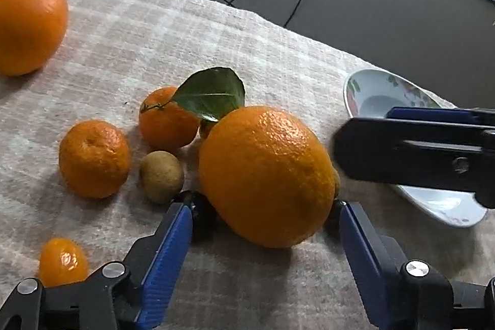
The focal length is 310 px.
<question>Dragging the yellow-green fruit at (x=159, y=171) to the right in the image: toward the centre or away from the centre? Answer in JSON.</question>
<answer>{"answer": "toward the centre"}</answer>
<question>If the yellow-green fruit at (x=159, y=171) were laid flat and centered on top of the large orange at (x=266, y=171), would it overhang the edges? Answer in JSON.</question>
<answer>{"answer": "no"}</answer>
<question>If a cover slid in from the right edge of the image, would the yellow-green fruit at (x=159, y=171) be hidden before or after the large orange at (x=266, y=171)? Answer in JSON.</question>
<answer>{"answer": "after"}</answer>
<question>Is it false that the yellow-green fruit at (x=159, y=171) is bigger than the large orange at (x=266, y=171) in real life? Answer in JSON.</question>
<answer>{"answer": "yes"}</answer>
